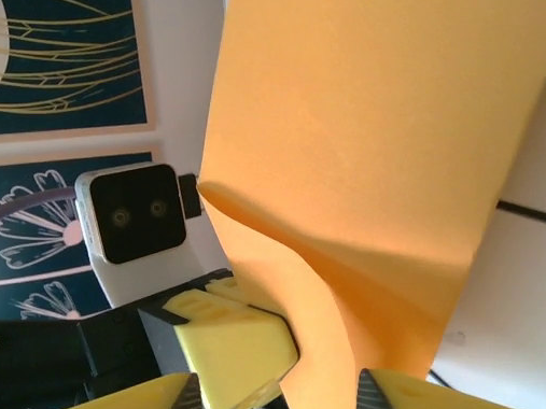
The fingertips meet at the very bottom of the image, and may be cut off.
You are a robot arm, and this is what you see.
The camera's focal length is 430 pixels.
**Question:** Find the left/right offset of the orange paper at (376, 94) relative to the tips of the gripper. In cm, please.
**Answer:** Right: 2.5 cm

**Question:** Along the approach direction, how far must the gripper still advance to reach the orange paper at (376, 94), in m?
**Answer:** 0.045 m

